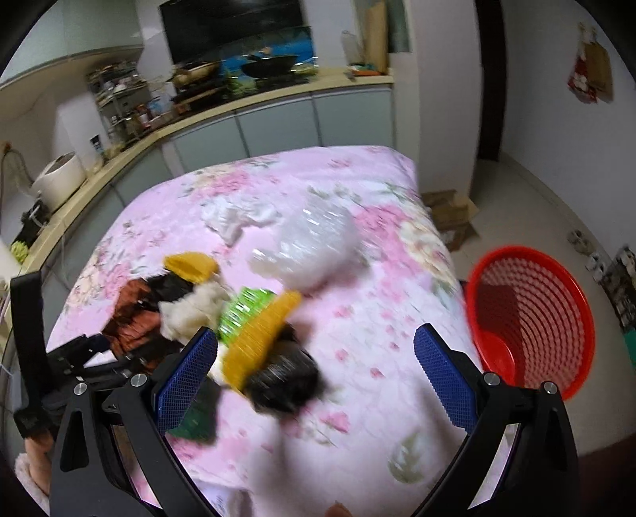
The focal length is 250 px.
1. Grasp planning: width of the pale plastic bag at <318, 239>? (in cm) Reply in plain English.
The width across the pale plastic bag at <318, 239> works out to 8.4 cm.
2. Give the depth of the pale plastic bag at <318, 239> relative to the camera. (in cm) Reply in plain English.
The camera is separated from the pale plastic bag at <318, 239> by 19.7 cm.
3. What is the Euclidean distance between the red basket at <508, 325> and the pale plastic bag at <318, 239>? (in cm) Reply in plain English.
The pale plastic bag at <318, 239> lies at a distance from the red basket at <508, 325> of about 35.6 cm.
